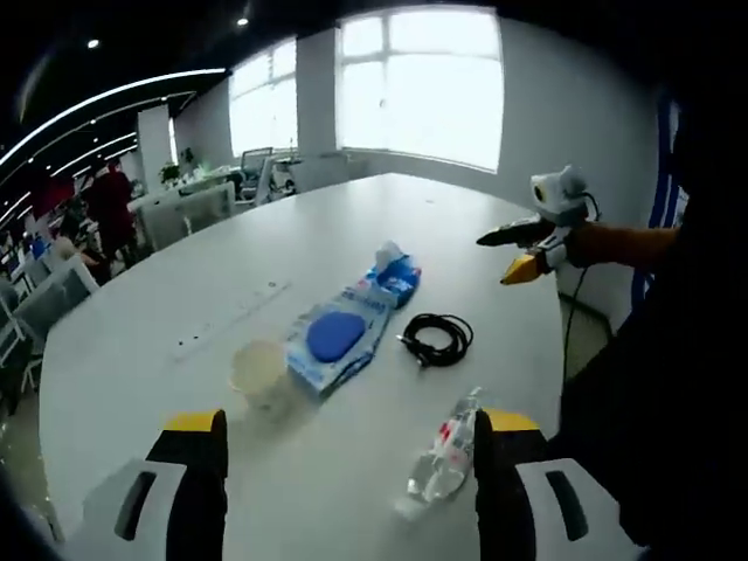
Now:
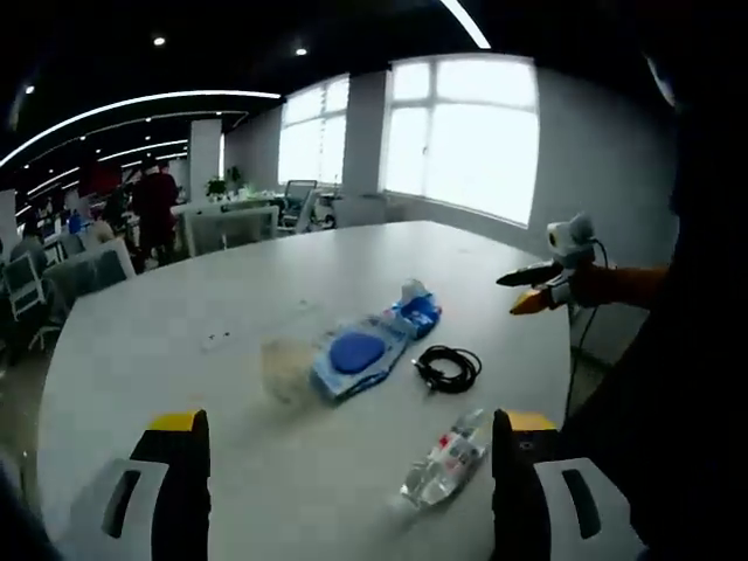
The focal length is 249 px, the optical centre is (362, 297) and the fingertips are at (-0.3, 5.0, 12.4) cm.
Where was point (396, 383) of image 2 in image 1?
[384, 364]
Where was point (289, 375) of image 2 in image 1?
[266, 376]
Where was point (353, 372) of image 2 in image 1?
[335, 359]
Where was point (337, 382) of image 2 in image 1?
[319, 375]
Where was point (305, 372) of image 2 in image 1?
[283, 369]
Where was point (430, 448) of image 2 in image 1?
[433, 440]
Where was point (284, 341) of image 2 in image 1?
[257, 336]
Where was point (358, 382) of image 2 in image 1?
[342, 371]
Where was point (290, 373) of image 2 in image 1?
[267, 373]
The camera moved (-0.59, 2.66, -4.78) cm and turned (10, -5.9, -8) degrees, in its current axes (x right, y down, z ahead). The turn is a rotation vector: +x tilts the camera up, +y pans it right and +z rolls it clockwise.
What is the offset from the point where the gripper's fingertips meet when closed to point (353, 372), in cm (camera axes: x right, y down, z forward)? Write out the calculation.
Match in image 1: (335, 359)
Lens distortion: small
Corrected for the turn = (335, 359) rotated by (-10, 5.9, 8) degrees = (348, 404)
Parallax in y = 404 − 372 = 32 px
Pixels from centre = 404 − 297 = 107 px
Depth = (focal length × move down − pixels from centre × move ahead) ÷ parallax = (249 × 2.66 − 107 × (-4.78)) ÷ 32 = (662.34 − (-511.46)) ÷ 32 = 1173.8 ÷ 32 = 36.7 cm
Right of the camera ≈ -1.3 cm
Down from the camera ≈ 11.4 cm
From the fingertips = (right, down, depth) − fingertips = (-1.3, 11.4, 36.7) − (-0.3, 5.0, 12.4) = (-1.0, 6.4, 24.3) cm
Is that point where the fingertips would close? no
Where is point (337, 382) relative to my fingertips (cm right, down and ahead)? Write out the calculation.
Match in image 1: (319, 375)
Lens distortion: small
Corrected for the turn = (319, 375) rotated by (-10, 5.9, 8) degrees = (329, 419)
Parallax in y = 419 − 382 = 37 px
Pixels from centre = 419 − 297 = 122 px
Depth = (focal length × move down − pixels from centre × move ahead) ÷ parallax = (249 × 2.66 − 122 × (-4.78)) ÷ 37 = (662.34 − (-583.16)) ÷ 37 = 1245.5 ÷ 37 = 33.7 cm
Right of the camera ≈ -3.5 cm
Down from the camera ≈ 12.1 cm
From the fingertips = (right, down, depth) − fingertips = (-3.5, 12.1, 33.7) − (-0.3, 5.0, 12.4) = (-3.2, 7.1, 21.3) cm
Is that point where the fingertips would close? no
